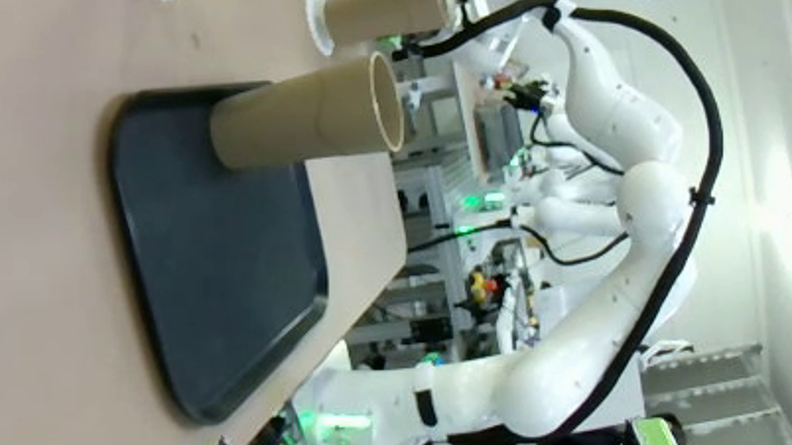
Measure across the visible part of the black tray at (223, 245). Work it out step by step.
Real size ≈ 26.3 cm
Opposite edges: (188, 90), (256, 385)
Apparent size = sqrt((256 - 188)^2 + (385 - 90)^2) = 303 px
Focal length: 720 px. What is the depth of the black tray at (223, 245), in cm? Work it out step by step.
Distance = focal length * real size / apparent size = 720 * 26.3 / 303 = 62.5 cm
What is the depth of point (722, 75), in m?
4.940
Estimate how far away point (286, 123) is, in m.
0.599
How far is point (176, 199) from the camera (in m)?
0.557
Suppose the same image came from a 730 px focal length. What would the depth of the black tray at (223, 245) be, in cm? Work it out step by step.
Distance = focal length * real size / apparent size = 730 * 26.3 / 303 = 63.4 cm
